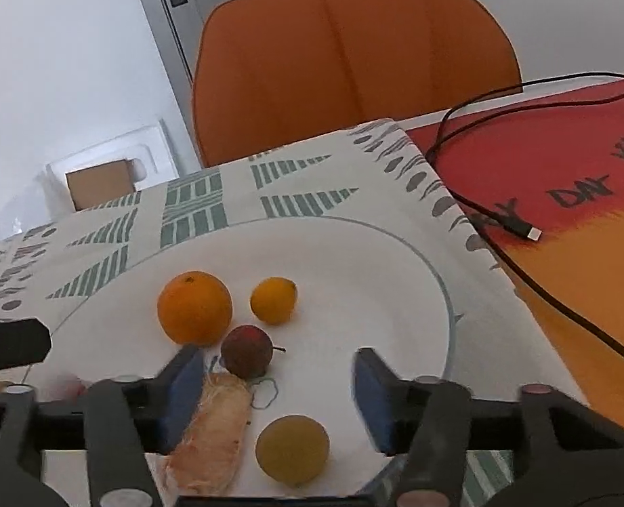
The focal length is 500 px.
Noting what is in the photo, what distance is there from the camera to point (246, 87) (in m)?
0.683

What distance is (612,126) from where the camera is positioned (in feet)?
1.273

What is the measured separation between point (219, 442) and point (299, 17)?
0.669 meters

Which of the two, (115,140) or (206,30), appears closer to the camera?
(206,30)

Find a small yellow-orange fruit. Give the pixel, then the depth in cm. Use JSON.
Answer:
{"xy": [274, 300], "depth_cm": 26.0}

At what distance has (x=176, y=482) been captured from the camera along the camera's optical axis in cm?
17.8

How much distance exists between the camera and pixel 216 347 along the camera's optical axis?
10.56 inches

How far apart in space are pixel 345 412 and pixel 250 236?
0.131m

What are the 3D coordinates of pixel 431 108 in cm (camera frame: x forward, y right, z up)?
(72.5, 18.2, 21.6)

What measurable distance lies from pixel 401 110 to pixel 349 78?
0.304 feet

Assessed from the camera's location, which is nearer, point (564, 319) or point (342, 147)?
point (564, 319)

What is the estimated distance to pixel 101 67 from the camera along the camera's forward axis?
59.92 inches

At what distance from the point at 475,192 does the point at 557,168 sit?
0.239 feet

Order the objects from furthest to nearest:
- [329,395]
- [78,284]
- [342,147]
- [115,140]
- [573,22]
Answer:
1. [115,140]
2. [573,22]
3. [342,147]
4. [78,284]
5. [329,395]

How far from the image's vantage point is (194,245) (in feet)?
0.997

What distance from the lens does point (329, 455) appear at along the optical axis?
7.11 inches

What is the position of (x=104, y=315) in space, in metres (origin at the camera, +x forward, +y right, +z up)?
(0.274, -0.119, -0.037)

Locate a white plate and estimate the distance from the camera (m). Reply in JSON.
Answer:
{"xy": [370, 256], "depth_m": 0.255}

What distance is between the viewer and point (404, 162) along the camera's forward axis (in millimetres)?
382

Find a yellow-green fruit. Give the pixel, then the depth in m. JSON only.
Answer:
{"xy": [293, 449], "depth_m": 0.178}

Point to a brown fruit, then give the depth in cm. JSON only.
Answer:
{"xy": [246, 351], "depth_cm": 23.2}
